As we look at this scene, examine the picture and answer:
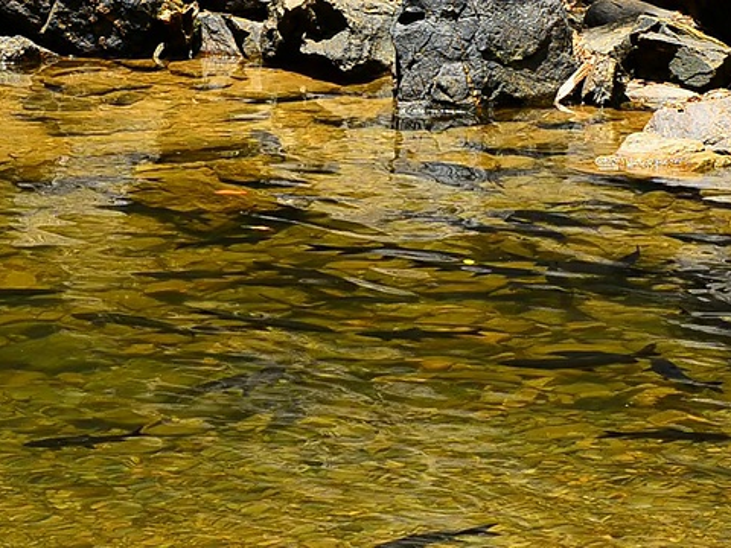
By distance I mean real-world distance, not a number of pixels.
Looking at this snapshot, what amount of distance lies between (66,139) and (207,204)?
227 cm

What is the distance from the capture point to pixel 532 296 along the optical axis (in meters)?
5.30

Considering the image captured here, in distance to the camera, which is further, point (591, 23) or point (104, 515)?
point (591, 23)

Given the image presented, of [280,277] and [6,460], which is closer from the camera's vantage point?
[6,460]

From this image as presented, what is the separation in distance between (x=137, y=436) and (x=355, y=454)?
0.69 metres

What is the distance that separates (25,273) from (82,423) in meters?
1.76

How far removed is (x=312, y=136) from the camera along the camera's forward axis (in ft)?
30.2

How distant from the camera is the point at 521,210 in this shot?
22.9 ft

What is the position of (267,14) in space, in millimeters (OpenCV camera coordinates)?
(-1128, -2981, 13494)

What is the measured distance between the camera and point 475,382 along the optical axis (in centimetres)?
425

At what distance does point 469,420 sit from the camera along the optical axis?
390 cm

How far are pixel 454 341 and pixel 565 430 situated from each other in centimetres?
91

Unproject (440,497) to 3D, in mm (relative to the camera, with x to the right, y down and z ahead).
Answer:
(213, 632, 3335)

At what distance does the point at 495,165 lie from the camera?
839 cm

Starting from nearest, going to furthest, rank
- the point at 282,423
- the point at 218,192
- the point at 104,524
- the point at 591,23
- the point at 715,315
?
1. the point at 104,524
2. the point at 282,423
3. the point at 715,315
4. the point at 218,192
5. the point at 591,23

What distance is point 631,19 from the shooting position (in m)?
13.0

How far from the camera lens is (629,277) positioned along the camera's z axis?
5.65 metres

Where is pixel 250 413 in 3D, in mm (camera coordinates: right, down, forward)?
(-380, 461, 3886)

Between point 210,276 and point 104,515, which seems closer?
point 104,515

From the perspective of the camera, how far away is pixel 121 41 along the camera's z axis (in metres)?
12.9

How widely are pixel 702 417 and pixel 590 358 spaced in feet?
2.03

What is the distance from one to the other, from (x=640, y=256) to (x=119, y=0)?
8319 millimetres

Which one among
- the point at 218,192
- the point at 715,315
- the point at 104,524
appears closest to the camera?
the point at 104,524
